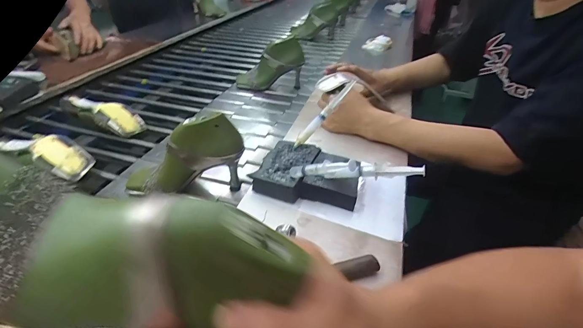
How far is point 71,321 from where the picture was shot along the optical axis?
184 millimetres

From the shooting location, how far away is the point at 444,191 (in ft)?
2.703

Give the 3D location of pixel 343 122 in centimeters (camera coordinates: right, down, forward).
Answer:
(10.6, -8.4, 65.9)

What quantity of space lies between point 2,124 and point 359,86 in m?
0.898

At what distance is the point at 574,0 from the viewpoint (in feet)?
1.838

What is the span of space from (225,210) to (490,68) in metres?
0.808

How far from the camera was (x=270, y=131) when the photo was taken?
0.804 metres

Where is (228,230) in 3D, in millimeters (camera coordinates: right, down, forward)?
(-36, 38, 182)

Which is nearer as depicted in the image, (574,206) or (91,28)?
(574,206)

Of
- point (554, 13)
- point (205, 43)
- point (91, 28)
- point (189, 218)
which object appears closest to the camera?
point (189, 218)

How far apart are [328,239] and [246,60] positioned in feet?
3.214

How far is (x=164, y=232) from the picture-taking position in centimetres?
18.0

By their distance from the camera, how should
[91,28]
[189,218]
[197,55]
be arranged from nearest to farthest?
1. [189,218]
2. [91,28]
3. [197,55]

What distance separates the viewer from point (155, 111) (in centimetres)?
90.1

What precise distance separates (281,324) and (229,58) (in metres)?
1.224

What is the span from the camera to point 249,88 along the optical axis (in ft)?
3.235

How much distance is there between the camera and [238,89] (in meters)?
1.005

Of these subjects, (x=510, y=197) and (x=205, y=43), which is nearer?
(x=510, y=197)

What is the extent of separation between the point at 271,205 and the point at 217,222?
0.324 m

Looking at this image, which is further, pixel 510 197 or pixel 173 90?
pixel 173 90

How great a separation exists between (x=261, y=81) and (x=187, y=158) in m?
0.515

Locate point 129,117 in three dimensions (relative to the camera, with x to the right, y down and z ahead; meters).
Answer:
(-0.398, -0.114, 0.786)

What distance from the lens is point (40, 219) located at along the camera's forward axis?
192 millimetres
